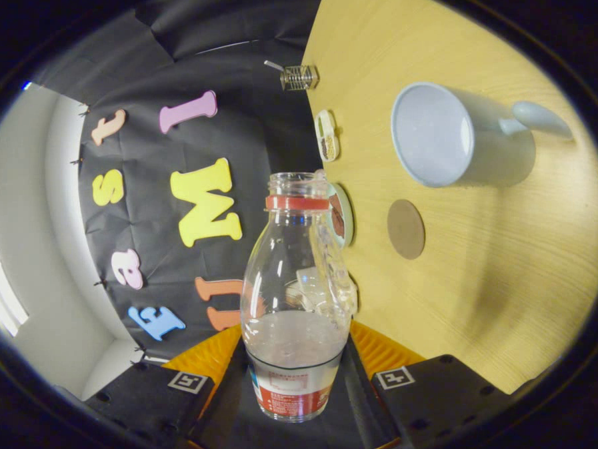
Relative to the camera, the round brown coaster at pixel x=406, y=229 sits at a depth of 12 inches.
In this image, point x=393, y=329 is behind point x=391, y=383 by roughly 13 inches.
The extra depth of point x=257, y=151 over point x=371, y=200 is 13 inches.
